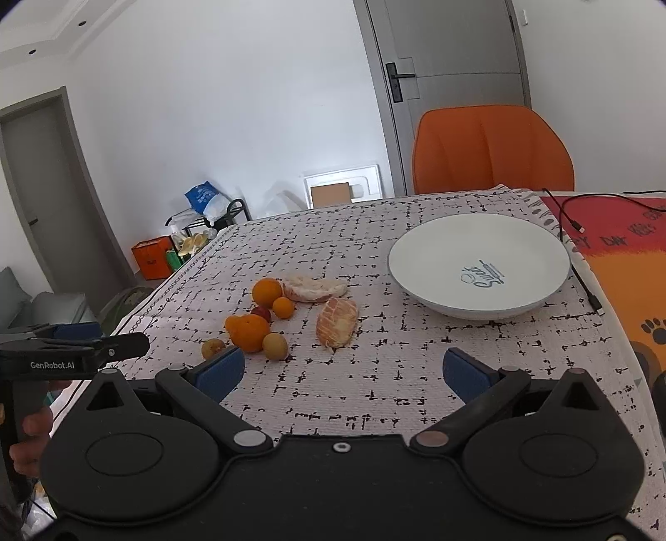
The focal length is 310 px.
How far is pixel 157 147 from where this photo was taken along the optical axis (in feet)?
6.195

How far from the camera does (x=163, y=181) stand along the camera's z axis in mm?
2042

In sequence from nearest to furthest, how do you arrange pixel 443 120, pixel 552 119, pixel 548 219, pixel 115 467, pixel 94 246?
1. pixel 115 467
2. pixel 548 219
3. pixel 443 120
4. pixel 552 119
5. pixel 94 246

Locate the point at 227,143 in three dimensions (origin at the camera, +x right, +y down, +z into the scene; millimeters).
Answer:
(-757, -871, 1825)

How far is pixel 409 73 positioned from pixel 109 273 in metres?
2.815

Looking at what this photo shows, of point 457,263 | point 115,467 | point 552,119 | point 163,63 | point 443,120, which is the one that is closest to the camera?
point 115,467

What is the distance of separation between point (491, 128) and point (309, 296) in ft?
2.422

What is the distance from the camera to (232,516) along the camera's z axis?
35 millimetres

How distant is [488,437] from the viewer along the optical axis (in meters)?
0.053

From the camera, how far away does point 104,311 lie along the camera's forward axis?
6.973 feet

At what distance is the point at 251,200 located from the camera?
6.661ft

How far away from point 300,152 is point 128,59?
1.657m

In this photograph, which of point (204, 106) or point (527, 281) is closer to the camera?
point (527, 281)

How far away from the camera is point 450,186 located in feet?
2.468

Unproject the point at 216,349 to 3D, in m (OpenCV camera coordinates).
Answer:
(-0.133, 0.078, 0.303)

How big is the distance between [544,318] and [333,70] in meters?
1.724

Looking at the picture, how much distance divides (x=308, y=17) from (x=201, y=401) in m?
1.941

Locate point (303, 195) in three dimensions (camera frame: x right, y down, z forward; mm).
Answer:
(-249, -510, 1942)

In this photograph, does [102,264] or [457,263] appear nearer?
[457,263]

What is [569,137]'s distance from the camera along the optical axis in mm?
1001

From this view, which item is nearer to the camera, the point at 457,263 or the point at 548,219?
the point at 457,263

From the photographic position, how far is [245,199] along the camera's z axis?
203.5cm

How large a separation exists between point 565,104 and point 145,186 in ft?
9.213
